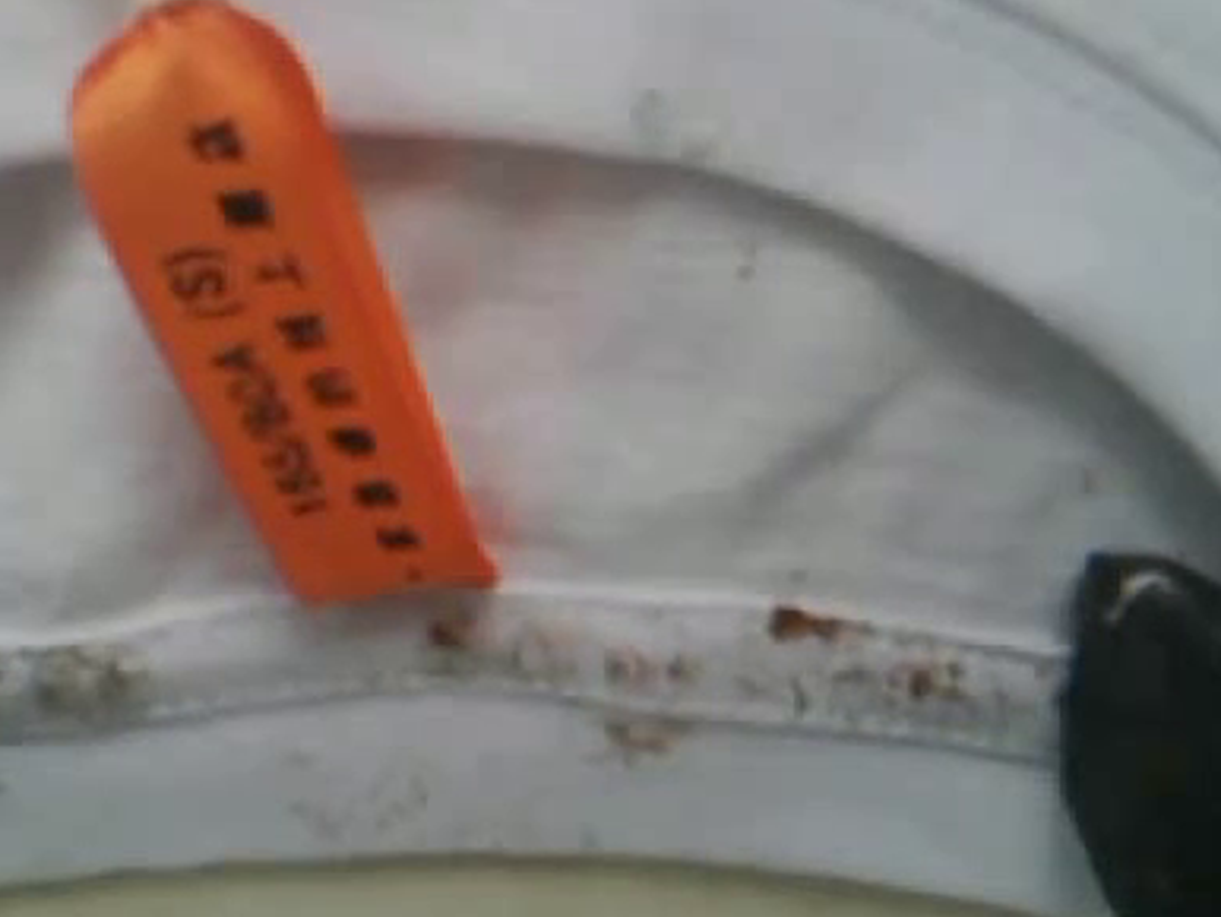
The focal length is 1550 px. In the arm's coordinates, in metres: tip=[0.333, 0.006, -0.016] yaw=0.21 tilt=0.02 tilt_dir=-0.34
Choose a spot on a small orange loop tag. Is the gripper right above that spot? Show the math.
Small orange loop tag: at (213, 181)
Where the gripper would land: (492, 663)
Error right in the picture ≈ -0.017 m
Error up in the picture ≈ 0.045 m
Picture right, in the arm's axes = (cos(yaw), sin(yaw)) = (cos(0.21), sin(0.21)) = (0.978, 0.208)
Picture up, in the arm's axes = (-sin(yaw), cos(yaw)) = (-0.208, 0.978)
Move = error right × picture right + error up × picture up = -0.017 × (0.978, 0.208) + 0.045 × (-0.208, 0.978) = (-0.026, 0.040) m
Goal = tip + move = (0.333, 0.006) + (-0.026, 0.040) = (0.307, 0.046) m
Length of the move = √((-0.026)² + 0.040²) = 0.048 m
Lined up (within 0.02 m)? 0.048 ≥ 0.02, so no
